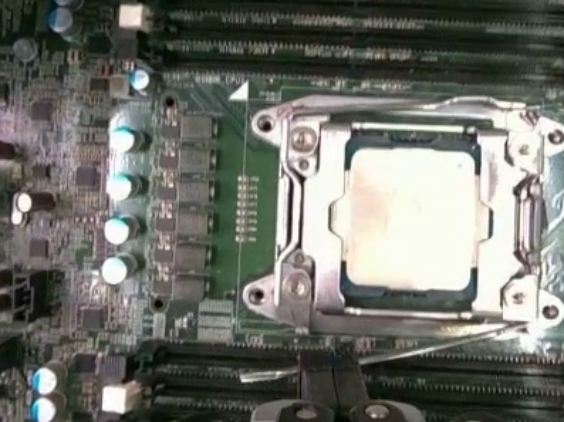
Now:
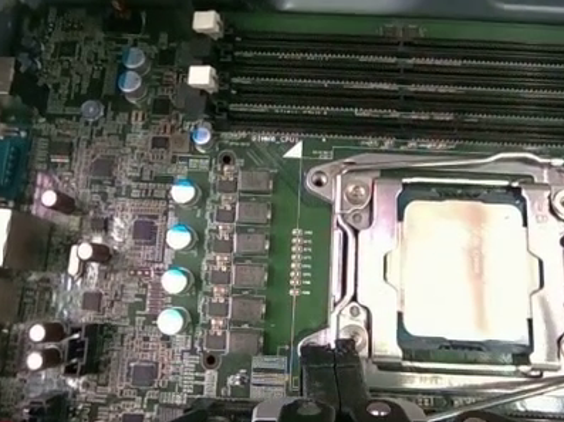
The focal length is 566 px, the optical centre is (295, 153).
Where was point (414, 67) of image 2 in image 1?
[369, 0]
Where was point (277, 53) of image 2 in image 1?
out of view
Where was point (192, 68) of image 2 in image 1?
[123, 8]
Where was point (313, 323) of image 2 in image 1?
[258, 269]
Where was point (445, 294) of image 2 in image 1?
[390, 244]
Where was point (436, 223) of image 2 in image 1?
[385, 172]
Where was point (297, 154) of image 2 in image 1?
[243, 95]
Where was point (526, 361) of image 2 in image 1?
[468, 308]
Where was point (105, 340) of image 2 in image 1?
[55, 285]
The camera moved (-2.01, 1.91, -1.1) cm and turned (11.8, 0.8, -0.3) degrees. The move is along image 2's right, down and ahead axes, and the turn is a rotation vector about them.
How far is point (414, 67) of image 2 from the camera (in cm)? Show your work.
Match in image 1: (369, 0)
Lens distortion: small
Corrected for the turn = (369, 0) rotated by (-11.8, -0.8, 0.3) degrees = (359, 121)
Parallax in x = 359 − 414 = -55 px
Pixels from centre = 359 − 295 = 64 px
Depth = (focal length × move right − pixels from centre × move ahead) ÷ parallax = (566 × (-2.01) − 64 × (-1.1)) ÷ (-55) = (-1137.66 − (-70.4)) ÷ (-55) = -1067.26 ÷ (-55) = 19.4 cm
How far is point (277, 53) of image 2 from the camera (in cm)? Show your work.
Match in image 1: out of view, so can't triangulate
Estimated depth ≈ 20.4 cm
